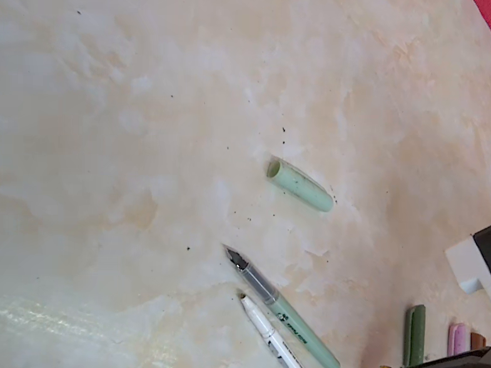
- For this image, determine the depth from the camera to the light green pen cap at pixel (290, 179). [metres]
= 0.283
